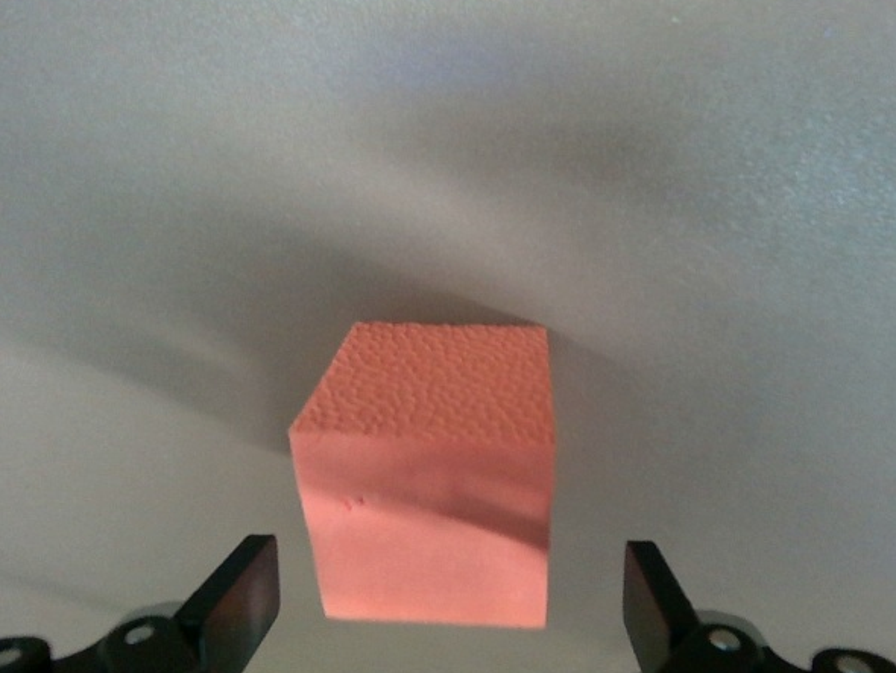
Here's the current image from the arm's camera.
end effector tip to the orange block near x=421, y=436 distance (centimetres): 5.4
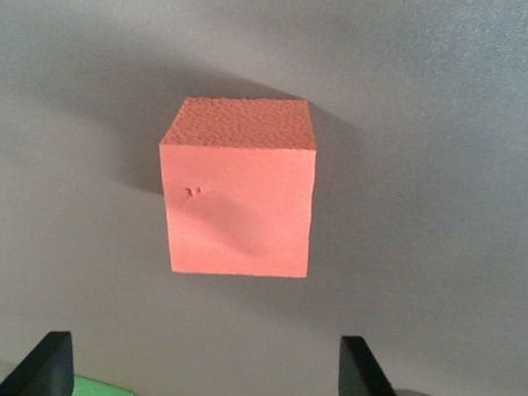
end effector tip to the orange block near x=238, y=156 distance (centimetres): 7.6
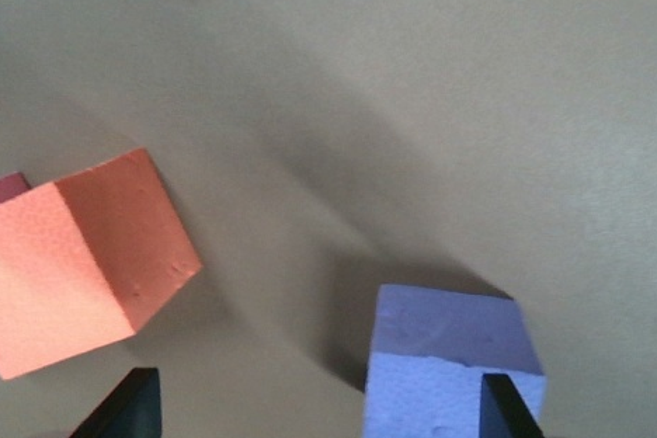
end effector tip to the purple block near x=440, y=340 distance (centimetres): 5.2
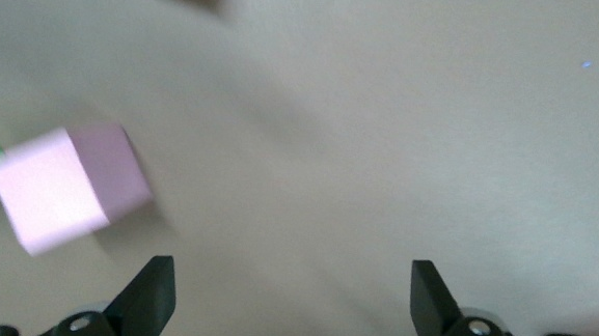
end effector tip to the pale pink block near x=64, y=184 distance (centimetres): 17.2
